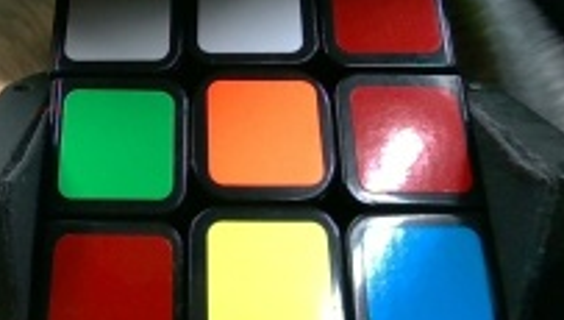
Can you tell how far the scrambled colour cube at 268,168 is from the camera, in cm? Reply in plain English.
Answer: The scrambled colour cube at 268,168 has a depth from the camera of 8.8 centimetres.
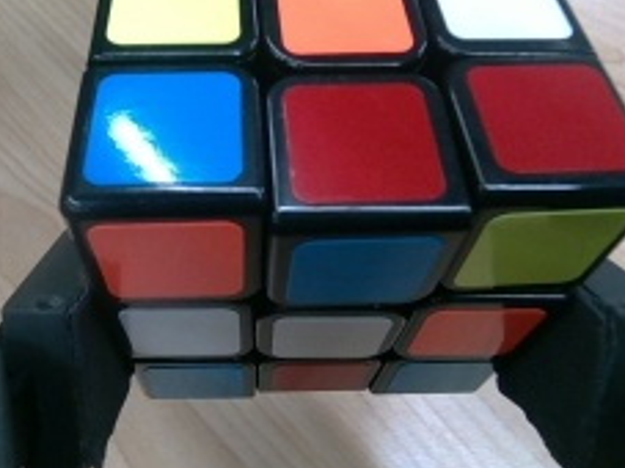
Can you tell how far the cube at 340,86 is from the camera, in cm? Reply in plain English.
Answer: The cube at 340,86 has a depth from the camera of 6.2 centimetres.
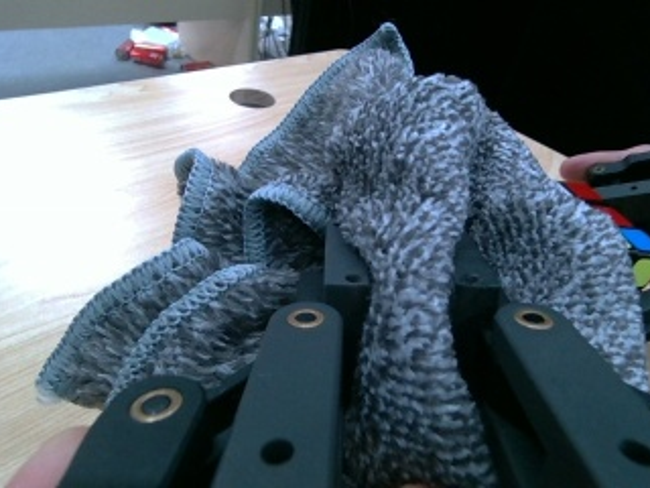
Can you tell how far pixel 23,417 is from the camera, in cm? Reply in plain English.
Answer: Pixel 23,417 has a depth from the camera of 19.9 centimetres.
